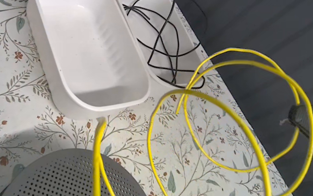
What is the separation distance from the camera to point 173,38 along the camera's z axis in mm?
608

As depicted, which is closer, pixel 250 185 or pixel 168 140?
pixel 168 140

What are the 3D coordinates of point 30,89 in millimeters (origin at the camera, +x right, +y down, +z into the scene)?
(-184, -11, 364)

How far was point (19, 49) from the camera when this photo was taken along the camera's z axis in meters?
0.379

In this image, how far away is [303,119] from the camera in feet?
0.946

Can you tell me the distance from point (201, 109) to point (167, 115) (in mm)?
110

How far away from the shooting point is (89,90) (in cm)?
43.4

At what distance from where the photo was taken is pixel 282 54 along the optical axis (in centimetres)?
70.9

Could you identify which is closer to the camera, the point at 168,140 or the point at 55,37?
the point at 55,37

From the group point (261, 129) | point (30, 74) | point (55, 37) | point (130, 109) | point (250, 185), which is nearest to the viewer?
point (30, 74)

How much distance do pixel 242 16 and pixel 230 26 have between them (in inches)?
1.46

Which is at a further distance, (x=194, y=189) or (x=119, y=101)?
(x=194, y=189)

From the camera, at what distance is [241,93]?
0.786 meters

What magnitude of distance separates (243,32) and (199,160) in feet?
1.216

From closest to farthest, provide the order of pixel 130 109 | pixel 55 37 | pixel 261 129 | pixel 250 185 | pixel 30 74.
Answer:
pixel 30 74, pixel 55 37, pixel 130 109, pixel 250 185, pixel 261 129

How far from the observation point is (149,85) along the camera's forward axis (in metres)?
0.439

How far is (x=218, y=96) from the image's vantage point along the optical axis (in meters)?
0.691

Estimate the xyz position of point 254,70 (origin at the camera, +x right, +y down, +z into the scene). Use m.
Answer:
(0.235, -0.069, 0.753)

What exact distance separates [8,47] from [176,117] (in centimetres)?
33.2

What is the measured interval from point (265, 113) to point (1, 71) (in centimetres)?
63.7

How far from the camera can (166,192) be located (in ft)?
1.490

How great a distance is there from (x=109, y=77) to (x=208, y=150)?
0.241 m

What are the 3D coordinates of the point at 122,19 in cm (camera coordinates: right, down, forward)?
(-6.4, -13.2, 47.2)
